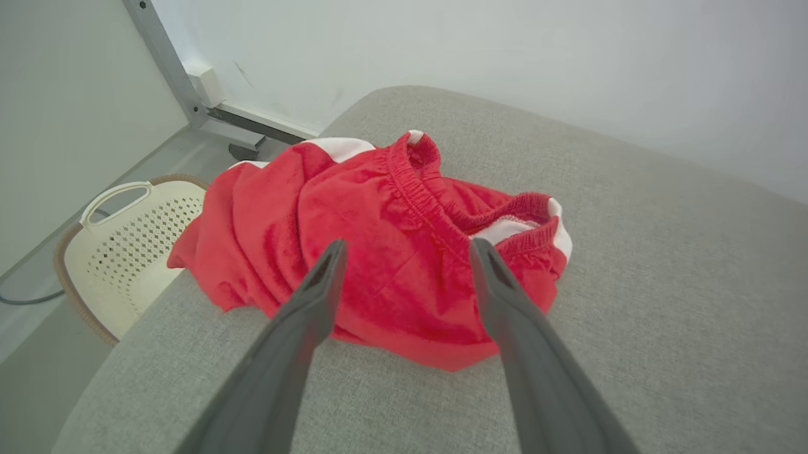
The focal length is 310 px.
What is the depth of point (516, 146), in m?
0.306
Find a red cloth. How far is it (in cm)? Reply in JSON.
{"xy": [265, 239], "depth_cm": 19.2}
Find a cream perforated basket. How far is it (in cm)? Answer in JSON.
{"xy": [127, 246], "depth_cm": 53.2}
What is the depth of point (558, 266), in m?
0.204
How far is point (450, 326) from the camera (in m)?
0.172
